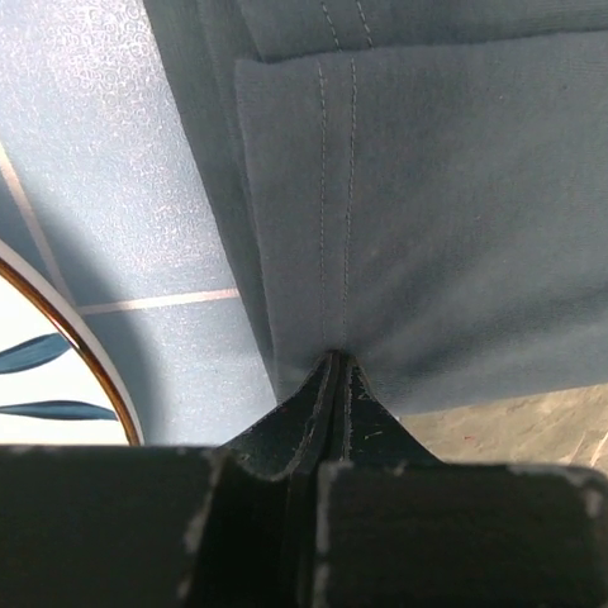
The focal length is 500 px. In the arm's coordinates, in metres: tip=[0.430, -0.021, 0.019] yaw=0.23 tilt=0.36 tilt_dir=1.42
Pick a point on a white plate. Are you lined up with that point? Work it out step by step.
White plate: pixel (38, 380)
Spot straight below the gripper: (340, 354)
Offset right in the image: about -0.083 m
Offset up in the image: about 0.004 m
Image right, in the arm's axes = (cos(yaw), sin(yaw)) = (cos(0.23), sin(0.23)) = (0.974, 0.228)
Image up, in the arm's axes = (-sin(yaw), cos(yaw)) = (-0.228, 0.974)
Move = offset right * image right + offset up * image up = -0.083 * (0.974, 0.228) + 0.004 * (-0.228, 0.974) = (-0.082, -0.015) m
New position = tip + move = (0.430, -0.021) + (-0.082, -0.015) = (0.348, -0.036) m
Length of the move = sqrt((-0.082)^2 + (-0.015)^2) = 0.083 m
Lined up (within 0.02 m)? 0.083 >= 0.02, so no
